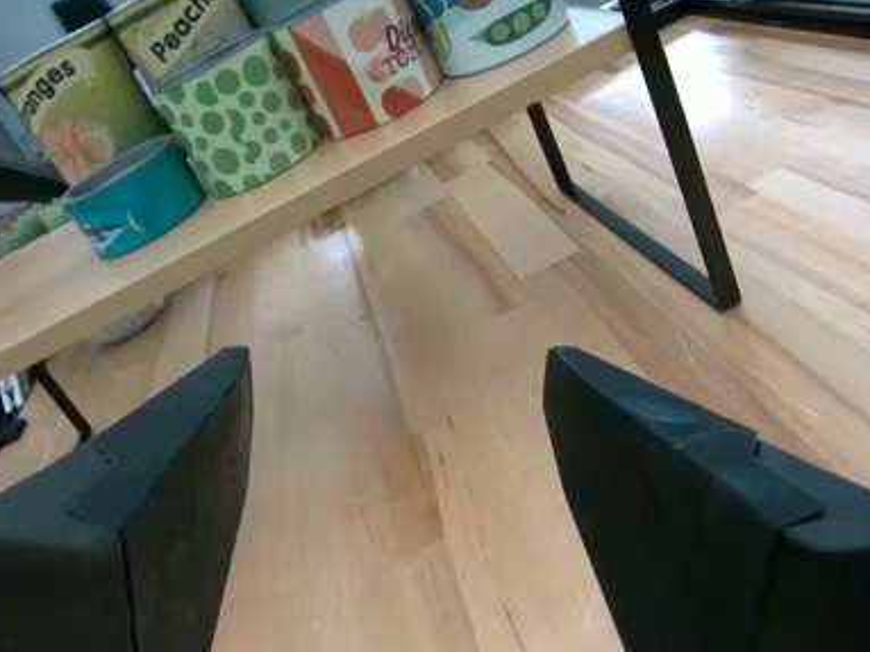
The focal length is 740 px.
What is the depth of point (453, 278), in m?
0.490
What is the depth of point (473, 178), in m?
0.625
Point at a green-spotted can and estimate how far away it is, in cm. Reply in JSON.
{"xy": [232, 105], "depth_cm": 32.7}
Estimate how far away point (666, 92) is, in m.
0.301
